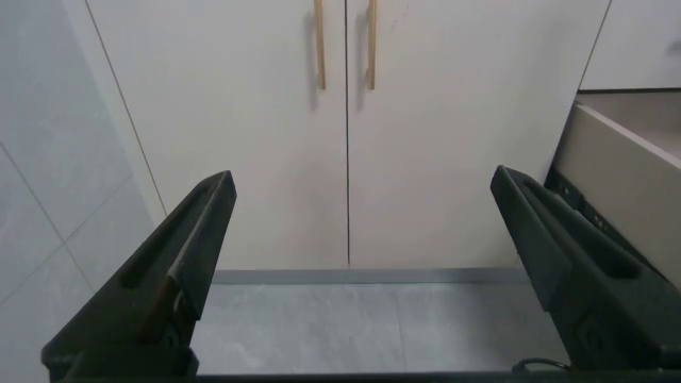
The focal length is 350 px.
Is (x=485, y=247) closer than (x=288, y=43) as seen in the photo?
No

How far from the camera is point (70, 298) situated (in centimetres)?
52.3

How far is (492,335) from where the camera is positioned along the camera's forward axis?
843mm

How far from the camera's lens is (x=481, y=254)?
2.739 feet

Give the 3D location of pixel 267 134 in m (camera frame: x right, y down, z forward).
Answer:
(-0.130, -0.120, 0.640)

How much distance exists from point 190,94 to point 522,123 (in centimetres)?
60.0

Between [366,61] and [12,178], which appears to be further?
[366,61]

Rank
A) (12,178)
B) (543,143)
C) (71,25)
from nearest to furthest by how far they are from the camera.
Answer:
1. (12,178)
2. (71,25)
3. (543,143)

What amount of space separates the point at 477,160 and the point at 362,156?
8.96 inches

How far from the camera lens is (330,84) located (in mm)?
586

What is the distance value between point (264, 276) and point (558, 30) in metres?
0.835

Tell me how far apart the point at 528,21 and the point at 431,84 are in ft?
0.559

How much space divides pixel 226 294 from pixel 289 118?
0.559 metres

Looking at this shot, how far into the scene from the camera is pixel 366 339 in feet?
2.769

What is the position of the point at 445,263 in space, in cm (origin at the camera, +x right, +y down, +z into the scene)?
(26.9, 16.0, 85.3)

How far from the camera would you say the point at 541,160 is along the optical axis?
673 millimetres

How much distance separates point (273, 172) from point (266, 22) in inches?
10.82

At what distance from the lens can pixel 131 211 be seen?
2.215 ft

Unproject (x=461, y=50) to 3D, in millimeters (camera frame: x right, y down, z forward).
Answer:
(202, -242, 553)

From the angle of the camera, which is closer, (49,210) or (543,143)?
(49,210)

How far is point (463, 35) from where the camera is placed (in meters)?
0.540

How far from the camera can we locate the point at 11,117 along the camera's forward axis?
433 mm

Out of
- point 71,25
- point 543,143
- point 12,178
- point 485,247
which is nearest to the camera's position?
point 12,178
